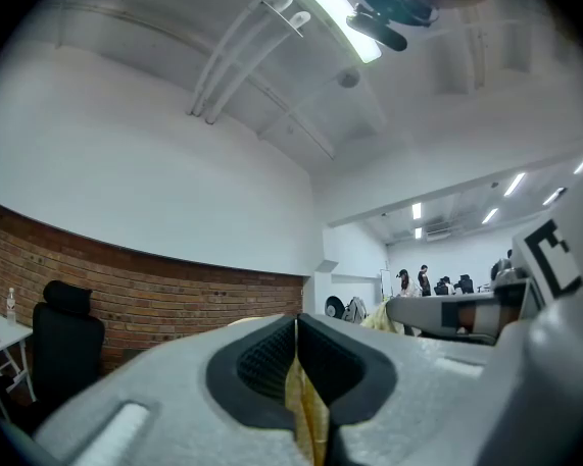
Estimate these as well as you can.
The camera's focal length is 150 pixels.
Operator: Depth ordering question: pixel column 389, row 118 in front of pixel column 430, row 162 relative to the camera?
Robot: no
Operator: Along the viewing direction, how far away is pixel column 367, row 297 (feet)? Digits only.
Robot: 11.9
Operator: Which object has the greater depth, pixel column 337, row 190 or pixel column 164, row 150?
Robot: pixel column 337, row 190
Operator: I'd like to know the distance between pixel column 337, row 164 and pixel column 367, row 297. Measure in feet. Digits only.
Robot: 11.1
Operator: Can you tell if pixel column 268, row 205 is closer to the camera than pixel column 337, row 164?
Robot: yes
